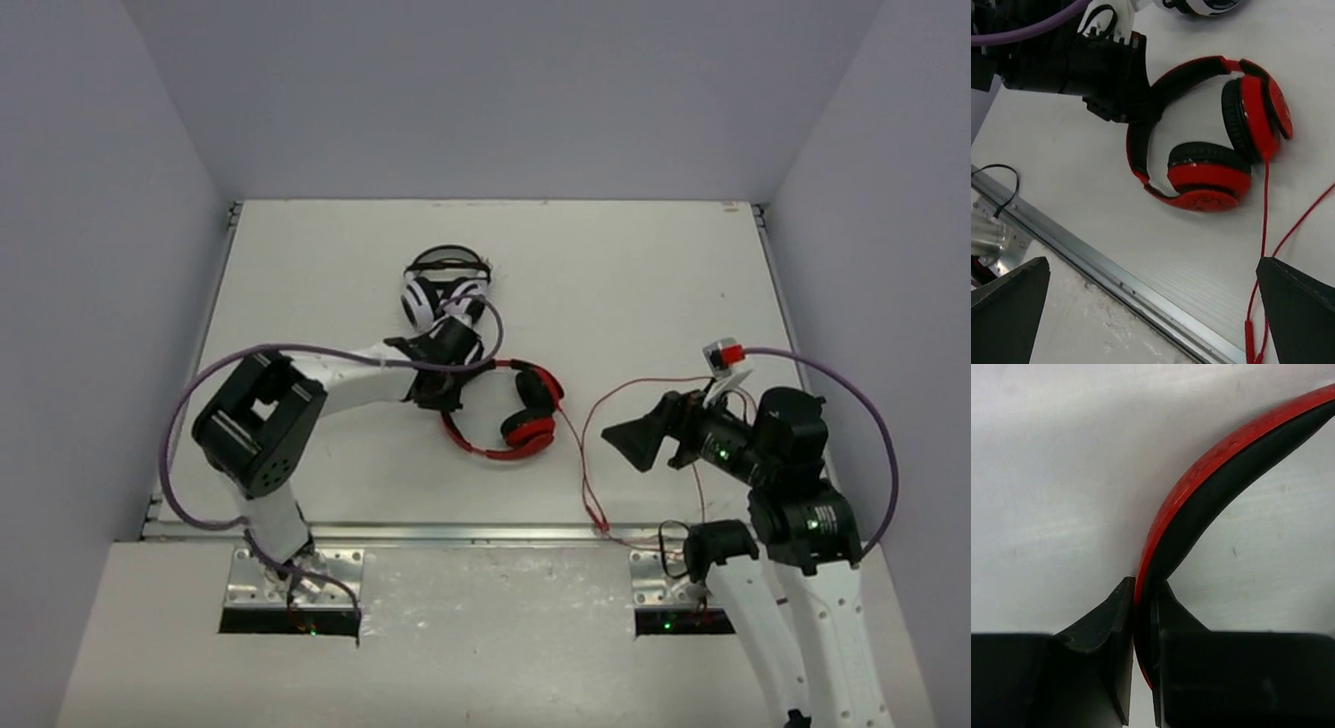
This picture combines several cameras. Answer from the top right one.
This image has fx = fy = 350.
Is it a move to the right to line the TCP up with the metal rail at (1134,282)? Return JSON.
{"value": false}

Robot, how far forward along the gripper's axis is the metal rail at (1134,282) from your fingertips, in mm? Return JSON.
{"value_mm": 139}

